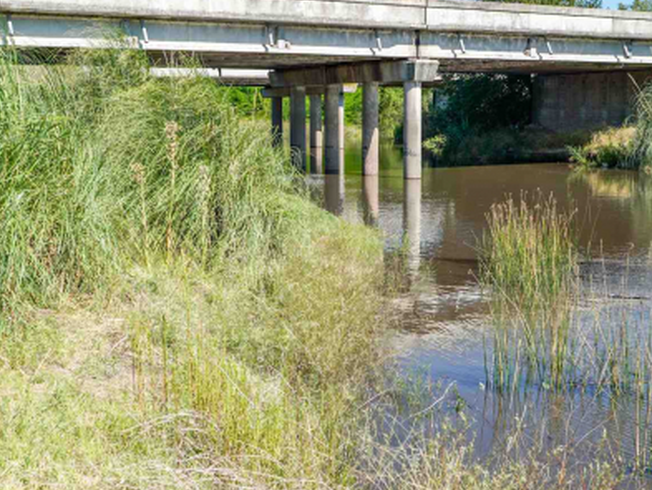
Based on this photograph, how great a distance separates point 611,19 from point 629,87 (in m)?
4.58

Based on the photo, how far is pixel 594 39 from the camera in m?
24.1

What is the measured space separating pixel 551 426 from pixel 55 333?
121 inches

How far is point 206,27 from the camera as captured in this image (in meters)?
18.5

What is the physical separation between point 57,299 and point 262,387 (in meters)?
2.17

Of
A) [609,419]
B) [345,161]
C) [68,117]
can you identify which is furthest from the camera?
[345,161]

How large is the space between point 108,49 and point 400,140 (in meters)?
34.6

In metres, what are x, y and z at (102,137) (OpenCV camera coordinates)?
(-2.04, -0.98, 8.16)

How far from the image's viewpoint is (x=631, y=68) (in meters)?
27.3

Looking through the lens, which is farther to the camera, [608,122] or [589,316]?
[608,122]

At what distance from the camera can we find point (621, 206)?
54.7 feet

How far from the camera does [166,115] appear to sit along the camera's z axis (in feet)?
28.8

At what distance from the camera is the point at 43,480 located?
3377 mm

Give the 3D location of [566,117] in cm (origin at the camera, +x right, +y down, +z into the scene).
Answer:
(805, -428, 3049)

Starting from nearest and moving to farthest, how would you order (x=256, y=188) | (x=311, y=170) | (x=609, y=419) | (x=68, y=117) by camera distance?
(x=609, y=419), (x=68, y=117), (x=256, y=188), (x=311, y=170)

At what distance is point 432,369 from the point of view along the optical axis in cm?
655

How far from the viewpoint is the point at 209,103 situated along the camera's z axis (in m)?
8.95

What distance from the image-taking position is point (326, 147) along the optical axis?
81.9 ft

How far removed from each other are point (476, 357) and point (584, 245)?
6.05 metres

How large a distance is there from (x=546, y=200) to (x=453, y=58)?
597 centimetres

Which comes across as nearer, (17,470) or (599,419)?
(17,470)

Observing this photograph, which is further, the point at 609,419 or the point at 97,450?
the point at 609,419

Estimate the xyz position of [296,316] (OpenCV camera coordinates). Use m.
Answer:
(-0.23, 0.54, 6.86)
